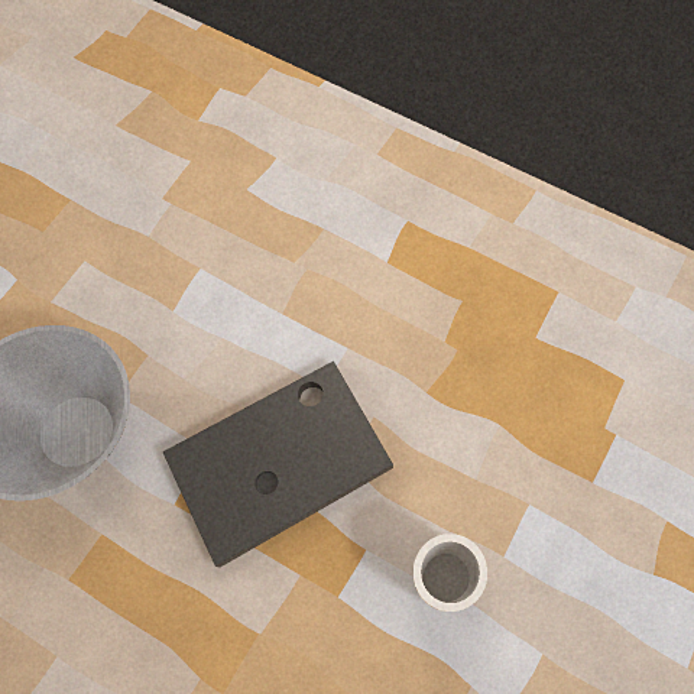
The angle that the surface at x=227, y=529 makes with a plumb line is 90°.
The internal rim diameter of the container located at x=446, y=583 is 3.6 cm.
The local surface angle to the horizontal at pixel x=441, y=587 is 0°.
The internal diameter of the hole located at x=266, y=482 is 1.6 cm.
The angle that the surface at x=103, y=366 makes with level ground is 63°.
